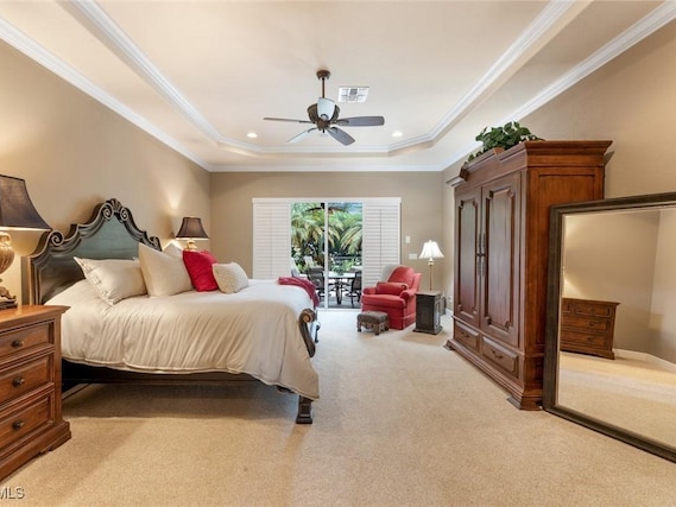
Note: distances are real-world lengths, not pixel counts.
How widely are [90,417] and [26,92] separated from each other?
252 cm

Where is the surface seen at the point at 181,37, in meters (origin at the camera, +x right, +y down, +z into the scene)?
(-1.29, -1.76, 2.64)

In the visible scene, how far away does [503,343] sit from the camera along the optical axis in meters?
3.06

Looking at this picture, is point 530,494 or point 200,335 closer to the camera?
point 530,494

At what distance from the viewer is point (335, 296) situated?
7.30 m

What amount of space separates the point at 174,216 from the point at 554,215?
186 inches

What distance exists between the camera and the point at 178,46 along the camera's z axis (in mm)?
2768

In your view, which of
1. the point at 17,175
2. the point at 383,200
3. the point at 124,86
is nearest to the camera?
the point at 17,175

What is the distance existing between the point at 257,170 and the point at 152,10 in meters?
4.12

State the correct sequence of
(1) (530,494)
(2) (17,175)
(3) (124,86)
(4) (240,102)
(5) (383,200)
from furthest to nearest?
(5) (383,200), (4) (240,102), (3) (124,86), (2) (17,175), (1) (530,494)

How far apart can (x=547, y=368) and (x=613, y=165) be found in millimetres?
1665

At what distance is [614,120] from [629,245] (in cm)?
105

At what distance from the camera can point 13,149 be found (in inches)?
91.5

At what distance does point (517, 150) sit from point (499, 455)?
2245 millimetres

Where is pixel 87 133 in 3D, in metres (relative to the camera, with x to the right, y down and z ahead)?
(-2.41, -1.15, 3.05)

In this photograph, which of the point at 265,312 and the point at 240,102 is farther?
the point at 240,102

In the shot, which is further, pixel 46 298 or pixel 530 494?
pixel 46 298

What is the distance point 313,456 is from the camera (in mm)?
1998

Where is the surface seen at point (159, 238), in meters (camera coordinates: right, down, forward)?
(-2.48, -0.21, 4.48)

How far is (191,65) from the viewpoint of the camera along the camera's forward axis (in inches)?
121

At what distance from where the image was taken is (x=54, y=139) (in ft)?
8.78

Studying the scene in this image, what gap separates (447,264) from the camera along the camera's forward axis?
20.9ft

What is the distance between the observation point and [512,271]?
9.62 feet
